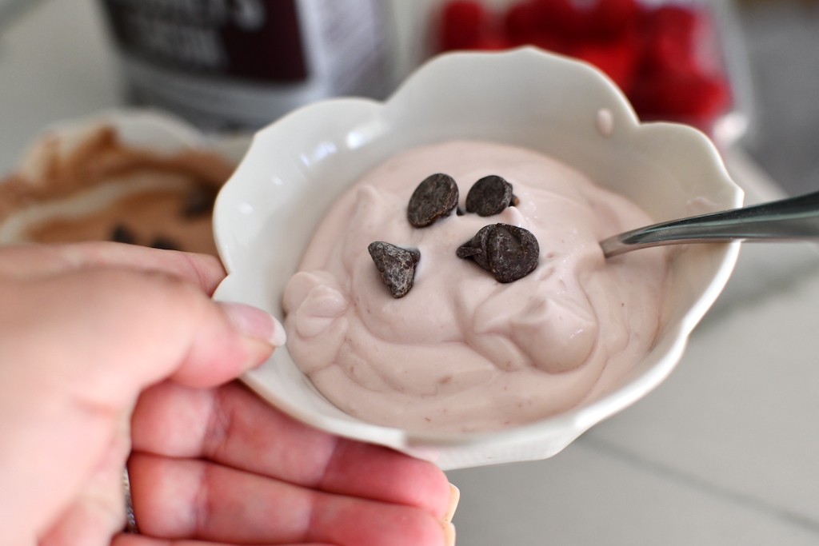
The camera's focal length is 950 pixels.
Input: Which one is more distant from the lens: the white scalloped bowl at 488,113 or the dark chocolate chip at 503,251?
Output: the white scalloped bowl
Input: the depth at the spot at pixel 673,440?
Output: approx. 22.4 centimetres
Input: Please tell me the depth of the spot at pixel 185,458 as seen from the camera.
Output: approx. 19.9 centimetres
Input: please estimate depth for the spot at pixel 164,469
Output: approx. 19.5 centimetres
